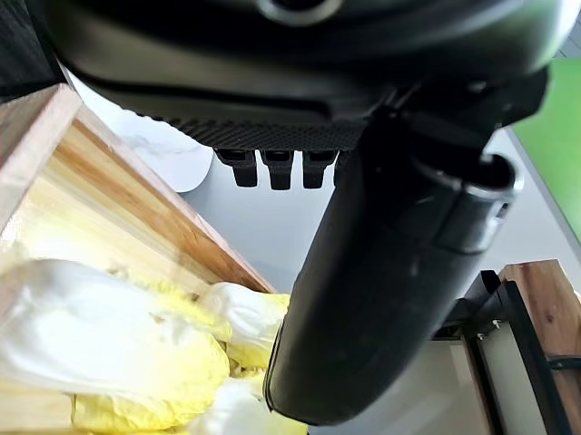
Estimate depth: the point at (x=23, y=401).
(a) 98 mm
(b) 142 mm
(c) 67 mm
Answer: (b)
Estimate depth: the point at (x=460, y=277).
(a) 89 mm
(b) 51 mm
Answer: (b)
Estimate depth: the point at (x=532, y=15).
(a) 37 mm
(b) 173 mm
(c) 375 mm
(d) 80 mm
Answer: (a)
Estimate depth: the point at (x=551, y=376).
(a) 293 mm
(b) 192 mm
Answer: (a)
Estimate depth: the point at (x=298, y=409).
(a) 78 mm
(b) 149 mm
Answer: (a)
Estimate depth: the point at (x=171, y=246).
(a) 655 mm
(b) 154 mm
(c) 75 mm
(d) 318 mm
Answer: (d)
